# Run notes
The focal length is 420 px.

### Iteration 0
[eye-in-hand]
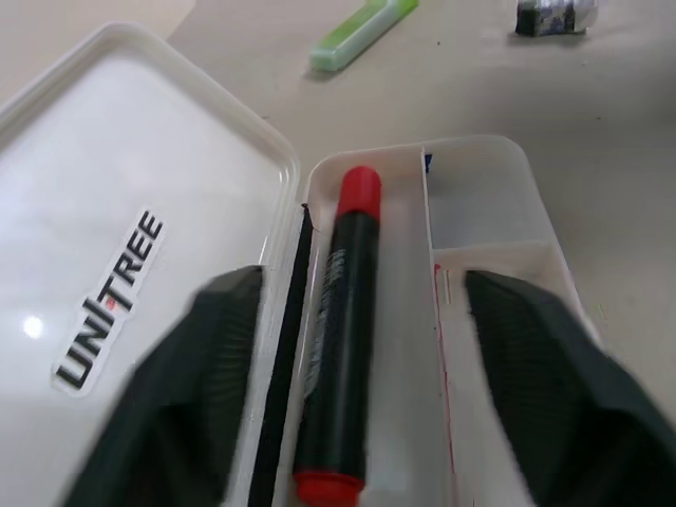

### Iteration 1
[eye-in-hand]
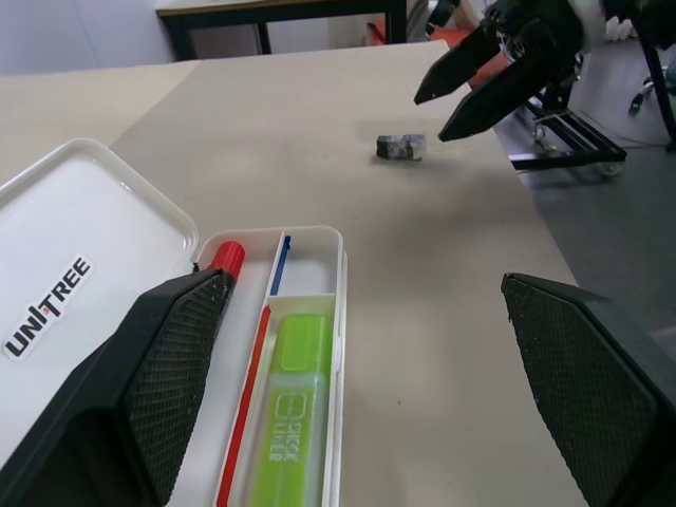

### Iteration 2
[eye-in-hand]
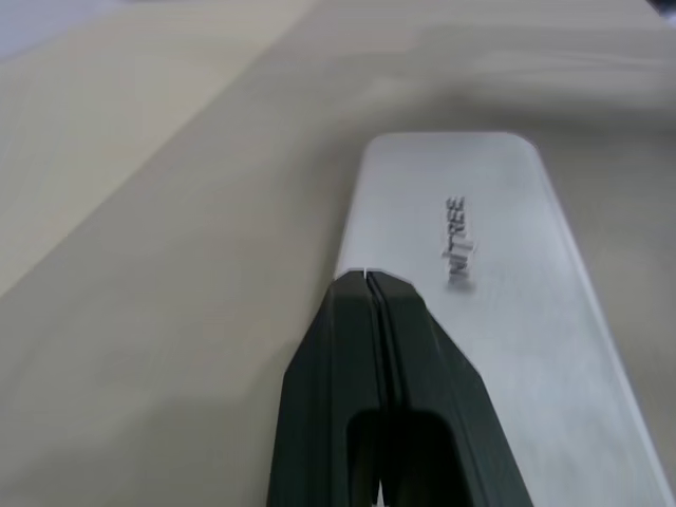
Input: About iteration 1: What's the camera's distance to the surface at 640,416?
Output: 5.8 centimeters
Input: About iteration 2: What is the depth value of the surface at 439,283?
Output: 11.7 centimeters
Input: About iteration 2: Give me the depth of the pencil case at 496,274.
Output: 12.0 centimeters
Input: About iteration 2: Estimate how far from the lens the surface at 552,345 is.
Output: 10.5 centimeters
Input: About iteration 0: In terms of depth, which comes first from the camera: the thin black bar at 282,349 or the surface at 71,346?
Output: The surface at 71,346
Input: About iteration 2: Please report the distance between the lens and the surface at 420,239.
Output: 13.0 centimeters
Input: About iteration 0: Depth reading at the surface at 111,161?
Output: 11.3 centimeters
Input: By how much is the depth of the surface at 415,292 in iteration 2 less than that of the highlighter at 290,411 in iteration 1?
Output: 8.5 centimeters
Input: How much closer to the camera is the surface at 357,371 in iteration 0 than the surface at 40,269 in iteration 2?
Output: 7.9 centimeters
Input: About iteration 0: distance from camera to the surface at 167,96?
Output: 13.8 centimeters
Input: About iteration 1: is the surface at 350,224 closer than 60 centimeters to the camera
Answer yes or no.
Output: Yes
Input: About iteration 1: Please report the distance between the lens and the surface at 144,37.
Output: 87.4 centimeters
